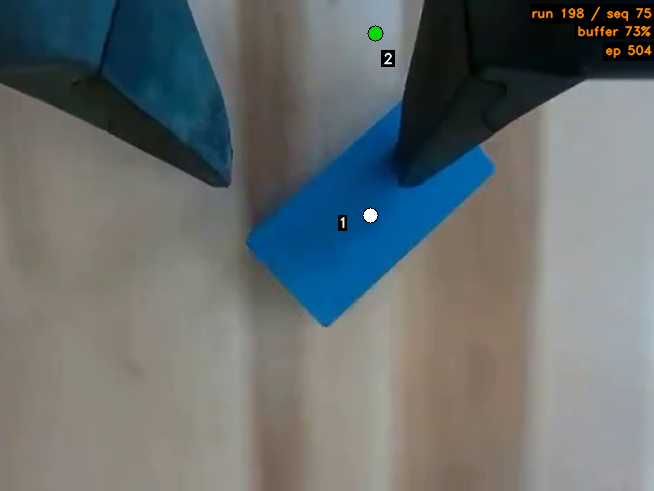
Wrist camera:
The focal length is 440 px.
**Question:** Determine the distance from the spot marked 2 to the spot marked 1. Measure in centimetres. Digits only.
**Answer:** 5.1

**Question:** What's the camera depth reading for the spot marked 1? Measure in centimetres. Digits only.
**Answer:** 10.8

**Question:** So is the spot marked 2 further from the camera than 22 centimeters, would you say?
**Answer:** Nope.

